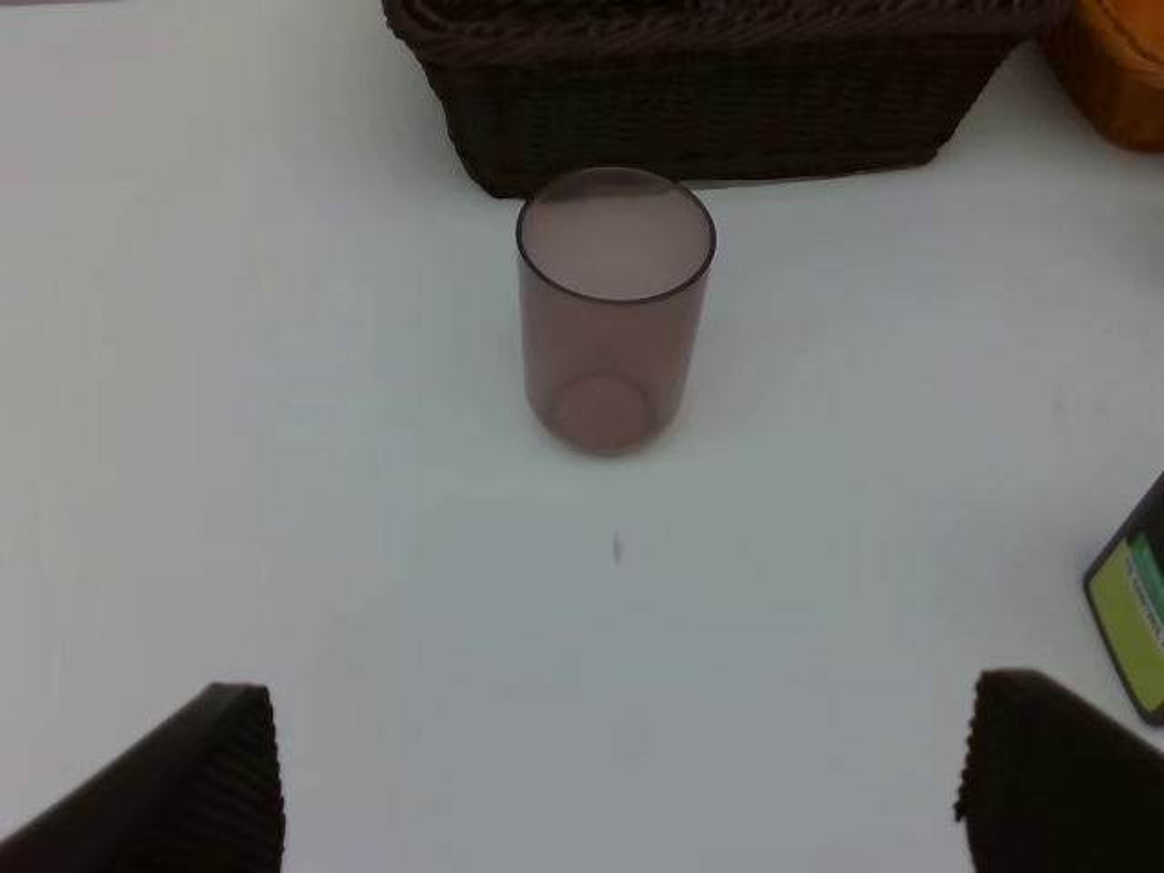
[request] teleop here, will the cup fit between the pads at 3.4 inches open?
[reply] yes
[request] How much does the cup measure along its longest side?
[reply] 4.2 inches
